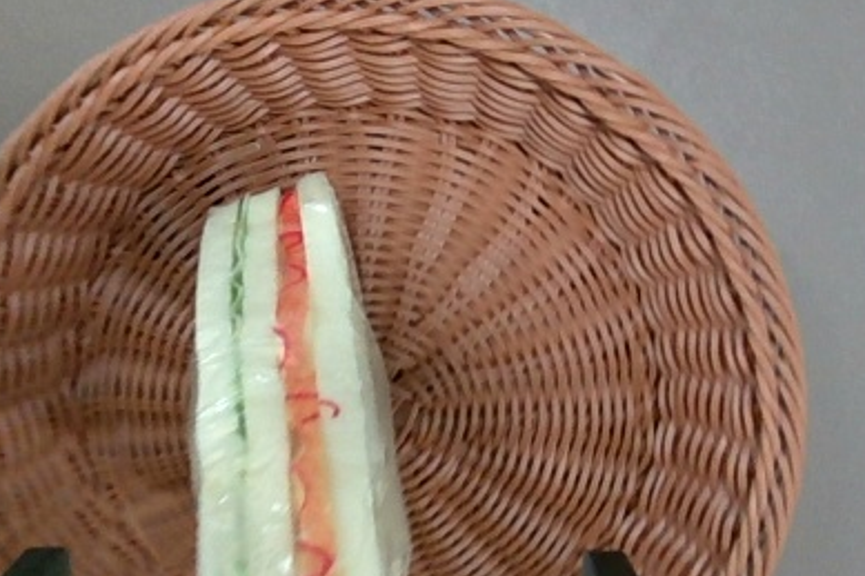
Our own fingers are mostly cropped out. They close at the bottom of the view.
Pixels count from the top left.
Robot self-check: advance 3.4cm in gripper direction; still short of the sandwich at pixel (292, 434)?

Yes

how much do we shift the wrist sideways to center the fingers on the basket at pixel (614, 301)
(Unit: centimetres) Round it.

9 right

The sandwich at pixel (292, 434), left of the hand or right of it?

left

